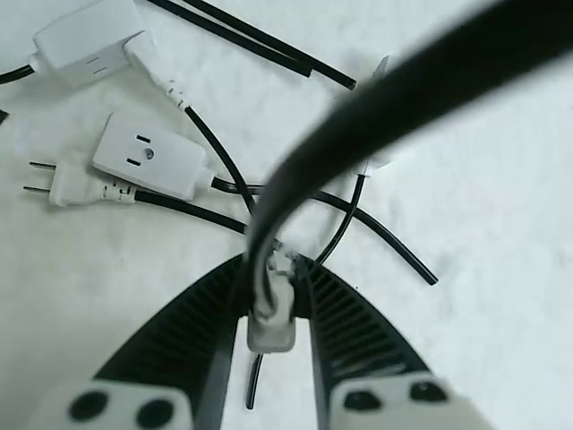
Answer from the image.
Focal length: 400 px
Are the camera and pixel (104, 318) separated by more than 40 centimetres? No.
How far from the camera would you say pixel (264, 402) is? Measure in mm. ~204 millimetres.
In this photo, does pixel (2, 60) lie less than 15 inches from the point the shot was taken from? Yes.
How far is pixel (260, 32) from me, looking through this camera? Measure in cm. ~21.7 centimetres.
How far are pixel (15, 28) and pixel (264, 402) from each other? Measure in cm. ~23.7 centimetres.
